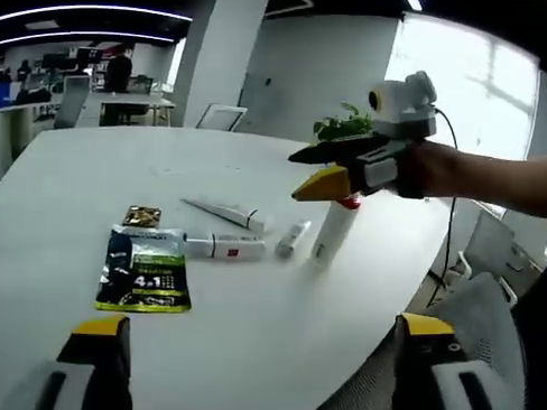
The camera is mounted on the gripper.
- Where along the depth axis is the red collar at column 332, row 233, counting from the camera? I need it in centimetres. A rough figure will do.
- 36 cm
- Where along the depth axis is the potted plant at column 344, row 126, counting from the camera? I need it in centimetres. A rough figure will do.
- 104 cm
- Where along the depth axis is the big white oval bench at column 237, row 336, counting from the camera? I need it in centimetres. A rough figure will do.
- 23 cm
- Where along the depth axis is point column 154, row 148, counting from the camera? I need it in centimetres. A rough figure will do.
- 71 cm
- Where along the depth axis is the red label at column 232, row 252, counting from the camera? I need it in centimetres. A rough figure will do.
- 34 cm
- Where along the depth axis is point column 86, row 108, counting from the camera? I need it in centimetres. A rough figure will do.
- 152 cm
